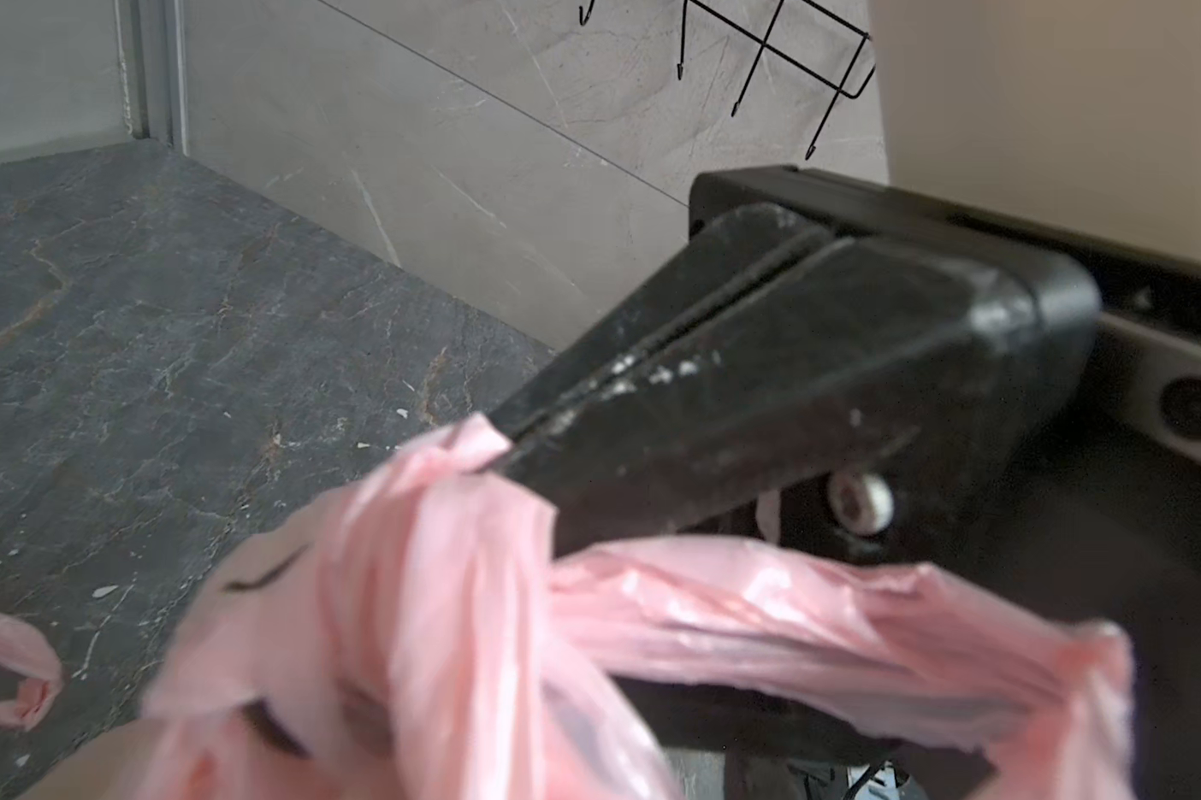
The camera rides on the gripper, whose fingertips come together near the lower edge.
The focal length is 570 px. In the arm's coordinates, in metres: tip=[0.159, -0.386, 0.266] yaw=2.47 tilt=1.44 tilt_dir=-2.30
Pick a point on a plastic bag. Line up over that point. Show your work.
Plastic bag: at (536, 788)
Where the gripper would land: below the picture
Offset right in the picture ≈ -0.029 m
Offset up in the picture ≈ -0.028 m (measured in the arm's xy plane; from this camera angle, the point appears above the landing spot)
Picture right, in the arm's axes = (cos(yaw), sin(yaw)) = (cos(2.47), sin(2.47)) = (-0.783, 0.622)
Picture up, in the arm's axes = (-sin(yaw), cos(yaw)) = (-0.622, -0.783)
Move = offset right × picture right + offset up × picture up = -0.029 × (-0.783, 0.622) + (-0.028) × (-0.622, -0.783) = (0.040, 0.004) m
New position = tip + move = (0.159, -0.386) + (0.040, 0.004) = (0.199, -0.382) m
Length of the move = √(0.040² + 0.004²) = 0.040 m
Lined up already (within 0.02 m)? 0.040 ≥ 0.02, so no
